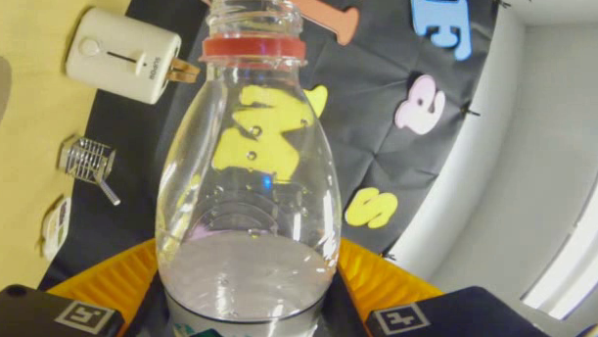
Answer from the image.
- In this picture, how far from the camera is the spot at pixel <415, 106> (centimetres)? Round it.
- 116 cm
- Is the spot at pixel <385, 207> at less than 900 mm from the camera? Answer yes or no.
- no
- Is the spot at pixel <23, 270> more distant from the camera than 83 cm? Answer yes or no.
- no
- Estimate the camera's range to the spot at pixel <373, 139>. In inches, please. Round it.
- 45 in
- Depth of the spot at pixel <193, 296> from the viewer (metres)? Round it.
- 0.09 m
